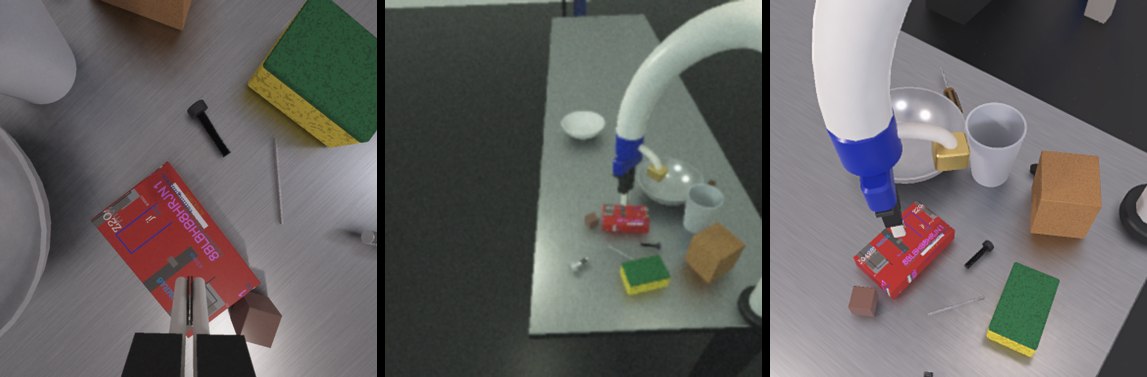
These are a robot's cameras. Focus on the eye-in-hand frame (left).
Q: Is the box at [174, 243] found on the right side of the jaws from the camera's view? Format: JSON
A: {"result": false}
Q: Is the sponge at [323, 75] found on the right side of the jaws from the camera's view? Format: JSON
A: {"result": true}
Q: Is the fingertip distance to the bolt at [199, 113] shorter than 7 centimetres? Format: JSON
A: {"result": false}
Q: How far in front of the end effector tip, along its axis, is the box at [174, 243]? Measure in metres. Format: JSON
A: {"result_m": 0.043}
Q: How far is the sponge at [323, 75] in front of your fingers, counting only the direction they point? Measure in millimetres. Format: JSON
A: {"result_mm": 46}
